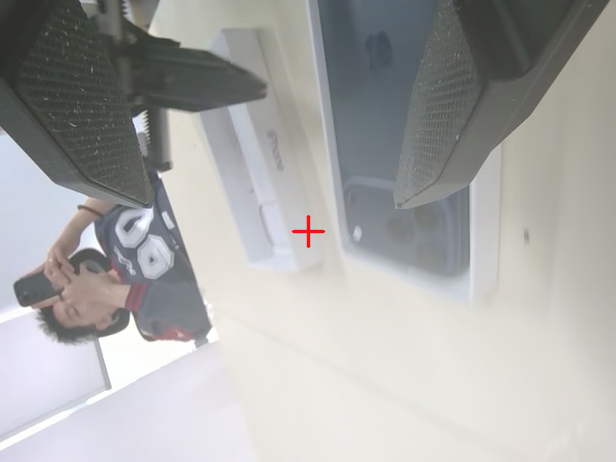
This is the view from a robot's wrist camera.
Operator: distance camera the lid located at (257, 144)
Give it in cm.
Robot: 28.2 cm
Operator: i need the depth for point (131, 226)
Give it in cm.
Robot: 105.9 cm
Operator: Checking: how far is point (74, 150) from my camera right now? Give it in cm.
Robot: 7.0 cm
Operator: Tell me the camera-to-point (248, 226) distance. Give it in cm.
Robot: 35.9 cm
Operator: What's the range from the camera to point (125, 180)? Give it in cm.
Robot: 9.2 cm
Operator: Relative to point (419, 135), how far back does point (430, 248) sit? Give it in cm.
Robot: 9.3 cm
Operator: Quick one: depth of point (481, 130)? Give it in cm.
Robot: 6.3 cm
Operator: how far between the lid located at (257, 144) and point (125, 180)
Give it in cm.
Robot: 19.7 cm
